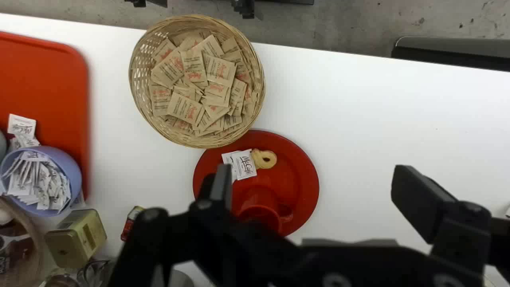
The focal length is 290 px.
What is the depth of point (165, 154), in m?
0.610
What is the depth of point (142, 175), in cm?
63.2
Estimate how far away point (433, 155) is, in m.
0.568
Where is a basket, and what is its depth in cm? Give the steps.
Location: (177, 25)
Endpoints: (131, 90), (263, 73)
Size in the image = √((263 - 131)² + (90 - 73)²) = 133 px
Real size ≈ 22.0 cm
Distance from the camera = focal length × real size / size in the image = 290 × 22.0 / 133 = 48.0 cm
